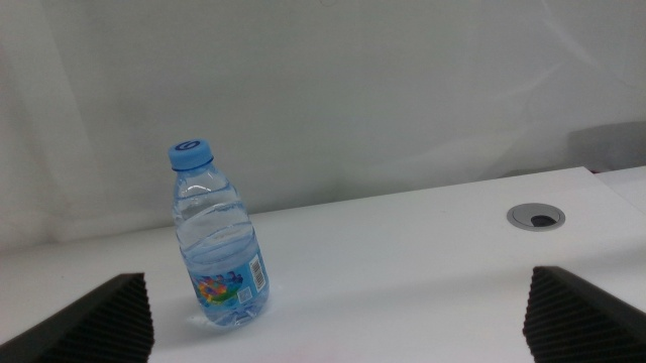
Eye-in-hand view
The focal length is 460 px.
Compute the depth of the surface at (389, 126) in camera coordinates. (Unit: inches) Round it. Leave out the unit.
23

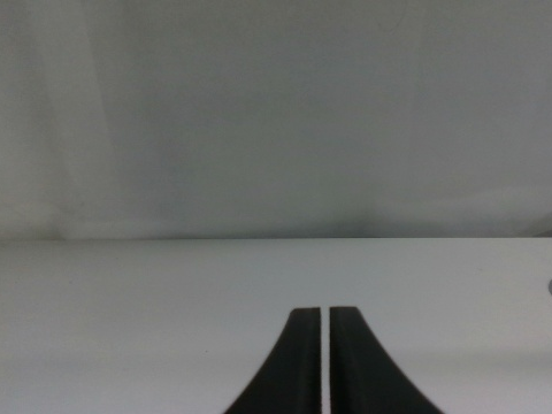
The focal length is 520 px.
Compute the depth of the surface at (501, 100) in camera coordinates. (Unit: inches) Round it. Leave out the unit.
22

